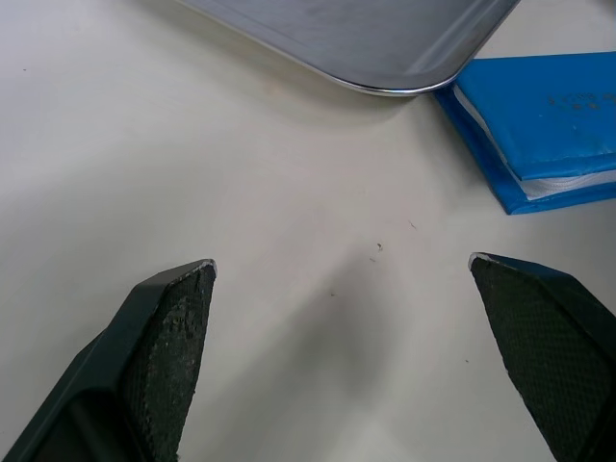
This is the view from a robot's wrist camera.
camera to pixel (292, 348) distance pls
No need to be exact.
It's about 13 cm away.
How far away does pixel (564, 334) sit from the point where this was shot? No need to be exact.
7 cm or so.
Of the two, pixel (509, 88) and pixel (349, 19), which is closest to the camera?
I'd say pixel (509, 88).
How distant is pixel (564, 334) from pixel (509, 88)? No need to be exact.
Around 15 cm, point to point.
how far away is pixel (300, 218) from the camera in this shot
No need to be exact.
Approximately 15 cm.
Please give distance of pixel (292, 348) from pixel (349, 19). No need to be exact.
Looks like 21 cm.
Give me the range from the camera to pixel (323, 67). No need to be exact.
Maybe 17 cm.
